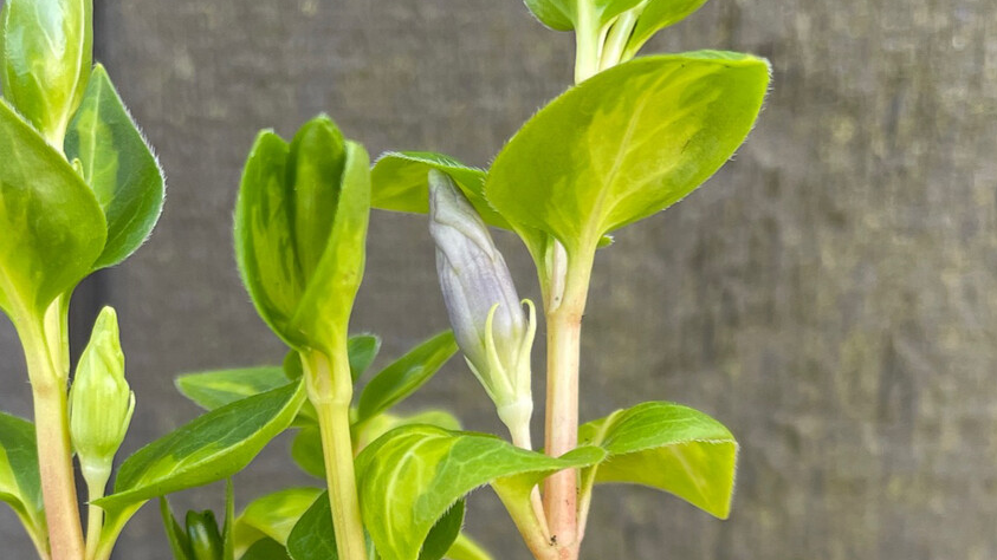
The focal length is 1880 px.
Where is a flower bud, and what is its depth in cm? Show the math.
Position in the image: (483, 308)
Opposite edges: (440, 174), (529, 443)
Size in pixels = sqrt((529 - 440)^2 + (443 - 174)^2) = 283 px
True size ≈ 2.3 cm
Distance from the camera = focal length * true size / size in pixels = 1880 * 2.3 / 283 = 15.3 cm
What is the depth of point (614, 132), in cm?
13.9
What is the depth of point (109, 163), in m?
0.16
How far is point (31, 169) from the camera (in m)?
0.14
